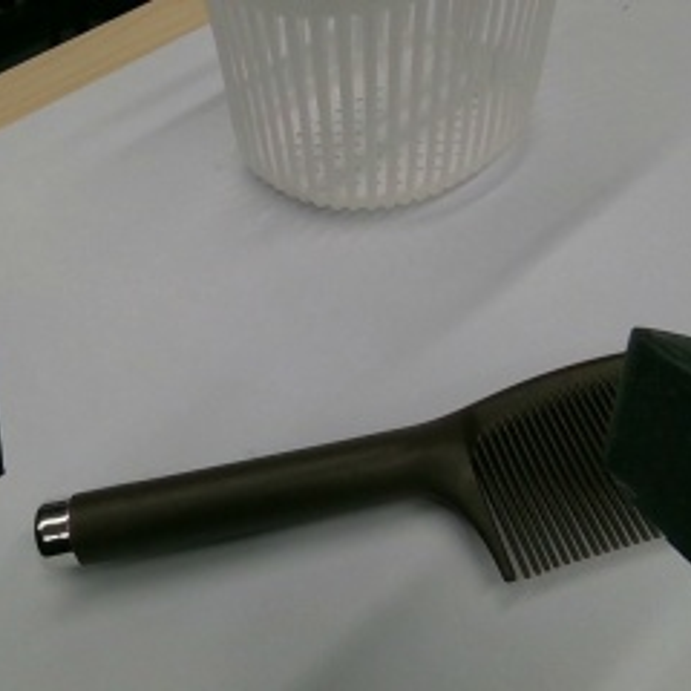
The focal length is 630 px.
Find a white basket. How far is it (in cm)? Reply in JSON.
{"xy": [378, 87], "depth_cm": 19.3}
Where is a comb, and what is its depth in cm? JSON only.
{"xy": [502, 459], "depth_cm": 16.7}
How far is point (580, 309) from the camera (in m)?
0.201
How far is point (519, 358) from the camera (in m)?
0.193
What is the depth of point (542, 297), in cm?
20.6
